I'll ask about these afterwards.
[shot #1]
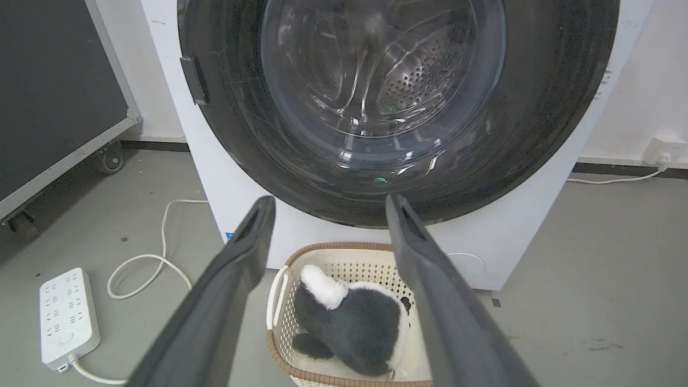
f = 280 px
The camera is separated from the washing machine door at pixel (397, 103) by 0.416 meters.
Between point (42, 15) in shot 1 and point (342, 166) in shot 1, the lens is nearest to point (342, 166) in shot 1.
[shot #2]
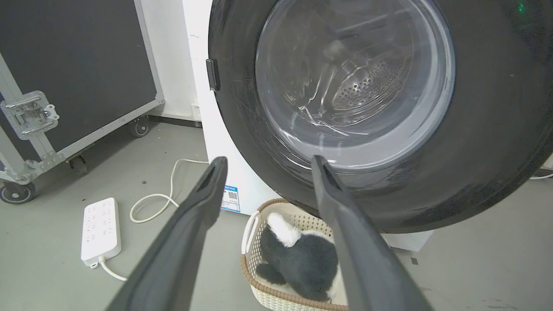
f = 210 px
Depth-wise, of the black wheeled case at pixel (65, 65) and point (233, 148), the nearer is point (233, 148).
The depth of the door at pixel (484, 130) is 0.306 meters.
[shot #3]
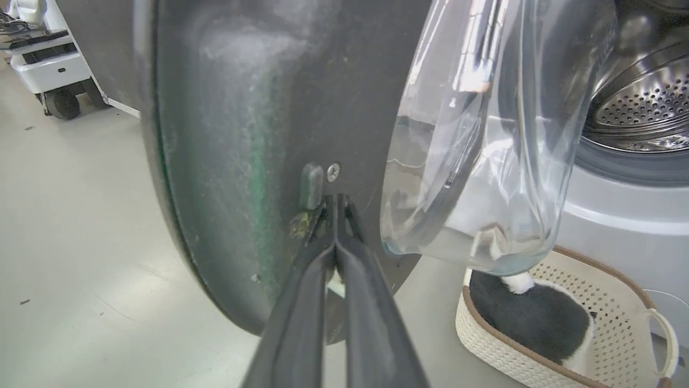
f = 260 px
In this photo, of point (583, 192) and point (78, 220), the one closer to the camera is point (583, 192).
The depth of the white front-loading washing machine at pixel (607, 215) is 0.431 meters.
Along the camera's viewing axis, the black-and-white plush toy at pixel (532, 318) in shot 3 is 0.441 meters out.
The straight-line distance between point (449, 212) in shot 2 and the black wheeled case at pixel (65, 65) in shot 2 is 1.152 meters.
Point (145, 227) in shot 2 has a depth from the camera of 0.667 meters.
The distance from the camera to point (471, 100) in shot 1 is 0.381 meters.
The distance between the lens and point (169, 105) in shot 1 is 1.028 meters.
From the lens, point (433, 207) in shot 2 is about 0.351 meters away.
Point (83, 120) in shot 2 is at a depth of 0.800 meters.
